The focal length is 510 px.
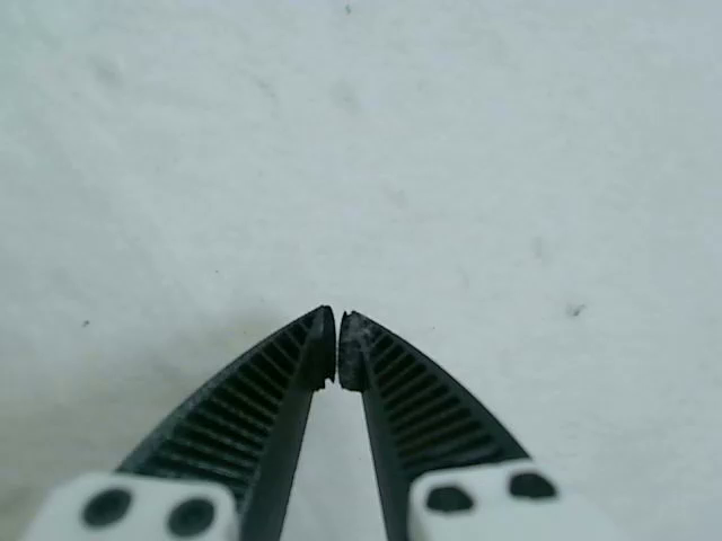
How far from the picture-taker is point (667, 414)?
179 millimetres

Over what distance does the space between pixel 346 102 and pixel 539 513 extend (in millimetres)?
124

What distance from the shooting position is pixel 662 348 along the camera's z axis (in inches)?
7.09

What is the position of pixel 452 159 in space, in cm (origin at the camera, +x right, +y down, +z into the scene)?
(3.2, -3.3, 16.6)

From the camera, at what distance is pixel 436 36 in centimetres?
16.9

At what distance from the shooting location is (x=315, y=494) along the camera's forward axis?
0.15 metres

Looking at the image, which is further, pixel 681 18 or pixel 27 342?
pixel 681 18

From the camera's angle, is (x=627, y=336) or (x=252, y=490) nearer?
(x=252, y=490)

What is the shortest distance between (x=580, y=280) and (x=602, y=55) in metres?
0.08

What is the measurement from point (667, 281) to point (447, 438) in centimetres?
13.5

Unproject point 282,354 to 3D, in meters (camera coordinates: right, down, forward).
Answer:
(-0.016, 0.020, 0.111)

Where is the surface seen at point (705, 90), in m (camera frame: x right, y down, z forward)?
(0.133, -0.065, 0.194)

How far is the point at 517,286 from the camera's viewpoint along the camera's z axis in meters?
0.17

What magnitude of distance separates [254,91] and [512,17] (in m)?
0.09

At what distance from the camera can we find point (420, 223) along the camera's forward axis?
16.2 cm

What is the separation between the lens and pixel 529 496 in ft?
0.26

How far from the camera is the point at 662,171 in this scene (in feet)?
0.61

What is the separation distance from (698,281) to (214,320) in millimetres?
170

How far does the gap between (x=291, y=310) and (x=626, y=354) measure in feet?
0.38

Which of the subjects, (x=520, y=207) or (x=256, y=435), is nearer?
(x=256, y=435)

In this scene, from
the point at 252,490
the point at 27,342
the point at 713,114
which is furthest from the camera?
the point at 713,114

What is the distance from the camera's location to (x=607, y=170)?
18.0 centimetres

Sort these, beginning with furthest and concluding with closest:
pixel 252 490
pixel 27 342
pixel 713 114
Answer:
pixel 713 114 > pixel 27 342 > pixel 252 490
